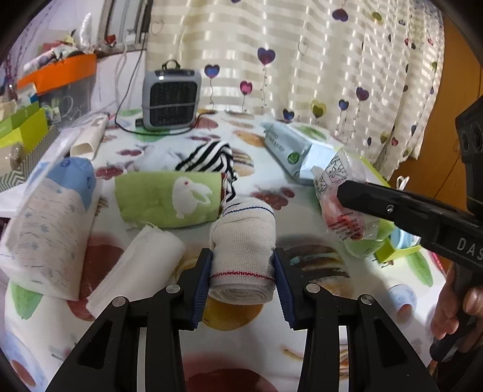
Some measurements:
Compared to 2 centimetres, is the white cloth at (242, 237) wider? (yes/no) Yes.
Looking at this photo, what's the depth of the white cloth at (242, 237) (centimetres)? Somewhere near 11.3 centimetres.
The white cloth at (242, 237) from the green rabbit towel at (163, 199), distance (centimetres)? Best guess: 9.2 centimetres.
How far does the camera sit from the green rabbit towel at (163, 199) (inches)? The camera is 6.4 inches from the green rabbit towel at (163, 199).
